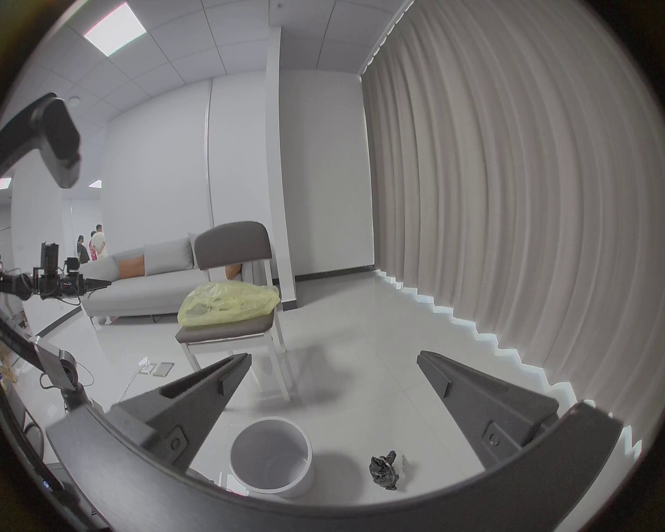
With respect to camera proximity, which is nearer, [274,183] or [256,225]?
[256,225]

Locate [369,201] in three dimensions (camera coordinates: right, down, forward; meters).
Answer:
(0.493, -0.868, 2.267)

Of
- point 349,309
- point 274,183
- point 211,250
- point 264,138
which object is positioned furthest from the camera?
point 264,138

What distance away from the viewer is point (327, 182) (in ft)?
6.850

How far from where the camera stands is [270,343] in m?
0.600

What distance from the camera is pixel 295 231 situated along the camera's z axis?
2.140 m

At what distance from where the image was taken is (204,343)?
0.529m

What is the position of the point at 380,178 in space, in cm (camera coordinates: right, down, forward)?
(57.6, -103.6, 195.2)

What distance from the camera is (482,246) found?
2.980ft

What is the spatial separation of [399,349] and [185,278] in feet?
6.097

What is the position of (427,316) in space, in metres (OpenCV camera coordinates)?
(0.744, 0.388, 1.264)

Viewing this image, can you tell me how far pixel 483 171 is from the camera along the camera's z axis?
0.789m

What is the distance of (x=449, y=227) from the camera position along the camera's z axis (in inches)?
45.14

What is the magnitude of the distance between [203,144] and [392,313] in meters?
2.788

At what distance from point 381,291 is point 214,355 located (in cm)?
159.9

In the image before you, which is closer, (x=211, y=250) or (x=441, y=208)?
(x=211, y=250)

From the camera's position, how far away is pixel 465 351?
84.3cm

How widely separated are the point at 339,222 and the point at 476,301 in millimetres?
1713

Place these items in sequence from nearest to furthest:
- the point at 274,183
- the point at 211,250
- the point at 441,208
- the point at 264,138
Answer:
the point at 211,250
the point at 441,208
the point at 274,183
the point at 264,138

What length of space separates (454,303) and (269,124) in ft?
6.645

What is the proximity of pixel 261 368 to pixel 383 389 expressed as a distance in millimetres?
666

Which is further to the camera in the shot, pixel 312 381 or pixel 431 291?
pixel 431 291

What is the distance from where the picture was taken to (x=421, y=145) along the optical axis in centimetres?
121.4
